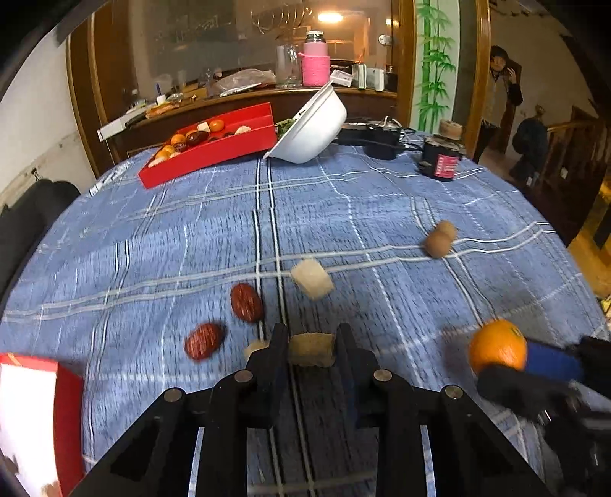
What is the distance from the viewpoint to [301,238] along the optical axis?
20.0 centimetres

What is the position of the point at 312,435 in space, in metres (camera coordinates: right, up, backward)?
(0.003, -0.085, -0.101)

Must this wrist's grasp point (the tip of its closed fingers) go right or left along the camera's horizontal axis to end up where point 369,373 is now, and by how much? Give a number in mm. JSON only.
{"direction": "right", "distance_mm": 23}

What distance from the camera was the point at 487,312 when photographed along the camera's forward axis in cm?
14.1

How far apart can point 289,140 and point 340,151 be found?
0.130 m

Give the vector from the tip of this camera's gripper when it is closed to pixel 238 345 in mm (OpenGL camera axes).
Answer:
(-42, -11, -6)

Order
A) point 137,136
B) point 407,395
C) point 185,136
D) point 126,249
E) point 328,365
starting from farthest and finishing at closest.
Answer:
point 137,136 → point 185,136 → point 126,249 → point 328,365 → point 407,395

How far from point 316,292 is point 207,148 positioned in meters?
0.287

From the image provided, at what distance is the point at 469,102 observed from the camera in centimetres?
47.2

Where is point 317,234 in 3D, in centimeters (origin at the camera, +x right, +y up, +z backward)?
(0.9, 3.2, -20.4)

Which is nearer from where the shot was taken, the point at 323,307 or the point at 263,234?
the point at 323,307

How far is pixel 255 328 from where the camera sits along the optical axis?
0.478ft

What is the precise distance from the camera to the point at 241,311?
14.2 cm

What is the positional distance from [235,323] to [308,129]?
22.2cm

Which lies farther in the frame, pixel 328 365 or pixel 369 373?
pixel 328 365

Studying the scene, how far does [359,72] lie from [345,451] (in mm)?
744

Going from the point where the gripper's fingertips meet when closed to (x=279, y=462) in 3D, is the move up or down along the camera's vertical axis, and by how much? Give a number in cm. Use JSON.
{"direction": "down", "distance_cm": 6.3}

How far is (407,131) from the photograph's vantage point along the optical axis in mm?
412

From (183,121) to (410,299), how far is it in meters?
0.839

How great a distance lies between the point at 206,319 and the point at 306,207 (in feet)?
0.466

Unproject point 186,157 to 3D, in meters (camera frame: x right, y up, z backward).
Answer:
(-0.182, 0.172, -0.293)

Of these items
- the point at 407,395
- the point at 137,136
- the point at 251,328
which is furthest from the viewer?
the point at 137,136

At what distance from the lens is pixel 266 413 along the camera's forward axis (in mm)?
65

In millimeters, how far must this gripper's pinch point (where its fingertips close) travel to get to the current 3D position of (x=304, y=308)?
27

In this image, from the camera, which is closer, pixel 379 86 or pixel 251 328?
pixel 251 328

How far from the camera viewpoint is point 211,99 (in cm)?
54.5

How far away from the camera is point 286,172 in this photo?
0.967ft
